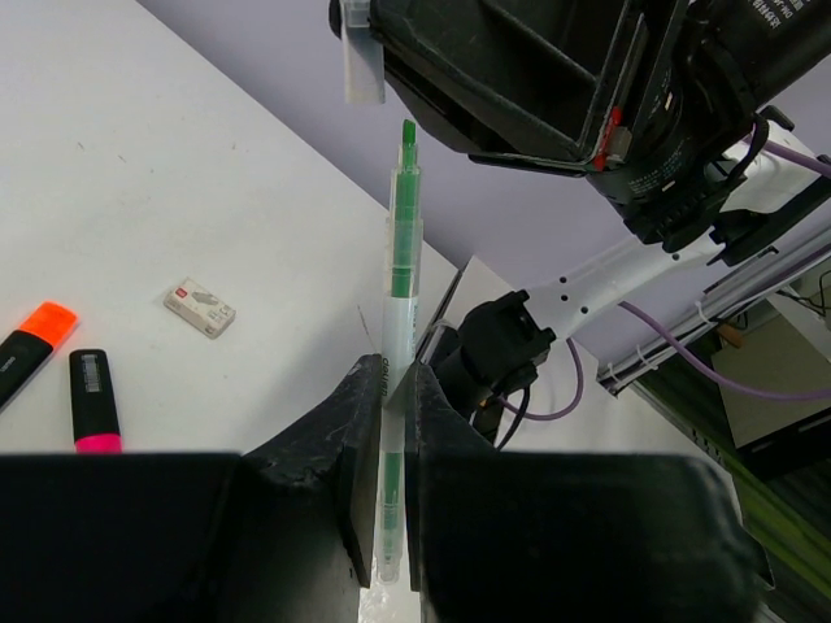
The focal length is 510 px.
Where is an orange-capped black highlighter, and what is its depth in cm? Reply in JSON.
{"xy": [30, 344], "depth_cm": 35.1}
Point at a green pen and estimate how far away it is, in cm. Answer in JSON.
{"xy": [405, 213], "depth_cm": 13.6}
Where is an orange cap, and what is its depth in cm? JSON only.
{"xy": [53, 321], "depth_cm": 37.0}
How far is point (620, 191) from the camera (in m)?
0.25
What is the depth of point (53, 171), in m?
0.46
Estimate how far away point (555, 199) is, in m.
0.72
